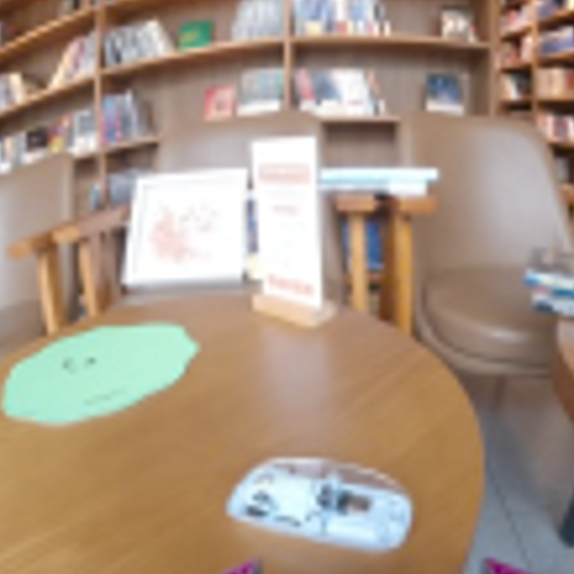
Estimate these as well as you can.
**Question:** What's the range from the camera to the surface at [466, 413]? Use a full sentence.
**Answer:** The surface at [466, 413] appears at a camera distance of 35.2 cm.

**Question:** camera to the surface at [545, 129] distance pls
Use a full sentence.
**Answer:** The camera is separated from the surface at [545, 129] by 310.4 cm.

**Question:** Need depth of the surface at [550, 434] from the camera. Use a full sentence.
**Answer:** The depth of the surface at [550, 434] is 109.7 cm.

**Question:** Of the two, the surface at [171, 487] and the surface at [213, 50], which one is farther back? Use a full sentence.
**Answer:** Between the surface at [171, 487] and the surface at [213, 50], the greater distance from the camera belongs to the surface at [213, 50].

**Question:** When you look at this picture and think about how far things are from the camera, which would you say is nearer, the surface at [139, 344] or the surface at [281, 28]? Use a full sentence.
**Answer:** In this photo, of the surface at [139, 344] and the surface at [281, 28], the one closer to the camera is the surface at [139, 344].

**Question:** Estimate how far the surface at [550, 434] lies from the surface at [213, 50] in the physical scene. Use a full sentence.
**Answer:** The straight-line distance between the surface at [213, 50] and the surface at [550, 434] is 199.8 cm.

